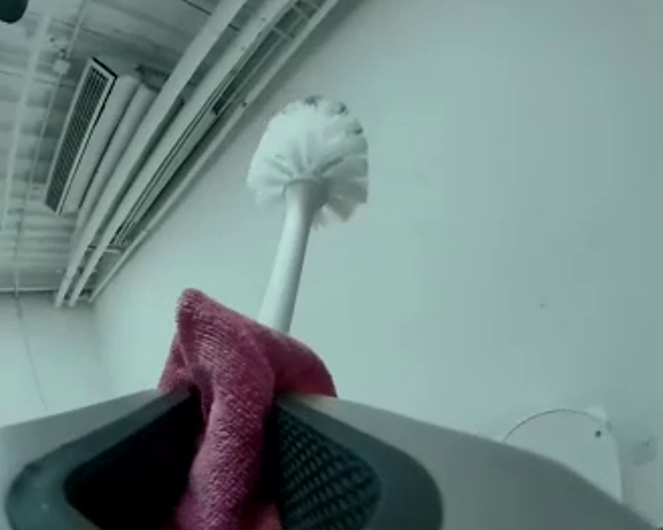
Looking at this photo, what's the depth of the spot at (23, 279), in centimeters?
Looks like 212.7 cm.
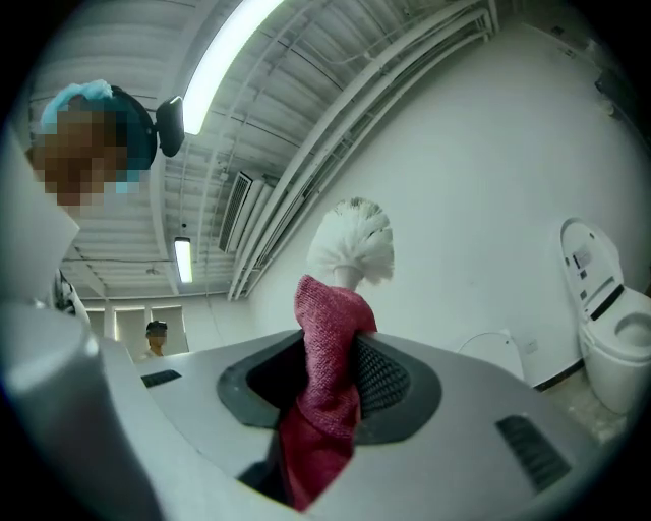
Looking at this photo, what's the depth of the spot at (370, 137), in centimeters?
Looks like 132.1 cm.
